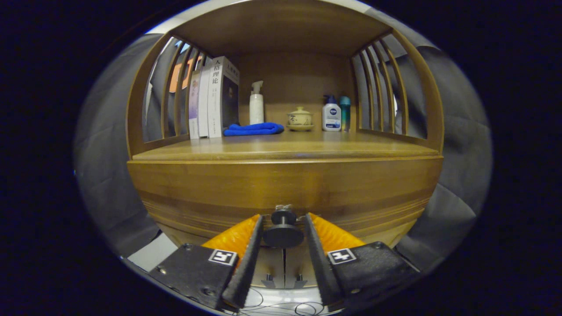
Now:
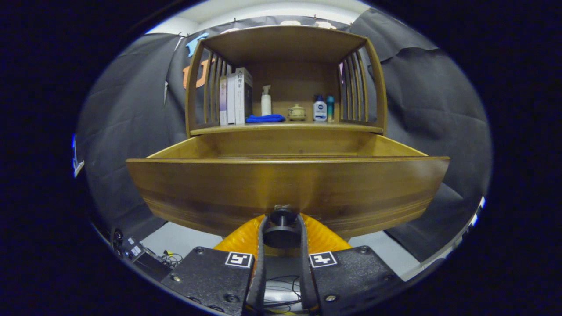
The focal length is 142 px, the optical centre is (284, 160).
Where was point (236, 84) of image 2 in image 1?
[211, 79]
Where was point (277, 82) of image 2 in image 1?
[273, 79]
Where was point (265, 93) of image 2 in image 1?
[255, 92]
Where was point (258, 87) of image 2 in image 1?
[246, 85]
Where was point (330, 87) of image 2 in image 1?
[344, 86]
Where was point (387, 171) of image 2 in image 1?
moved
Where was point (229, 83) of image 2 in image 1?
[202, 79]
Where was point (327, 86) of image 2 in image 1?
[340, 84]
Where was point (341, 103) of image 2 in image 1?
[359, 107]
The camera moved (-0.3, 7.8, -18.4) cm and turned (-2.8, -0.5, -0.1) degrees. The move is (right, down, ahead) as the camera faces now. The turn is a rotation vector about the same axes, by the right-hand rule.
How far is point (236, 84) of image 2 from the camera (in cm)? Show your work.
Match in image 1: (211, 79)
Lens distortion: too large to triangulate
Estimated depth ≈ 44.5 cm
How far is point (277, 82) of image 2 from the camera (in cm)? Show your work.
Match in image 1: (273, 79)
Lens distortion: too large to triangulate
Estimated depth ≈ 58.1 cm
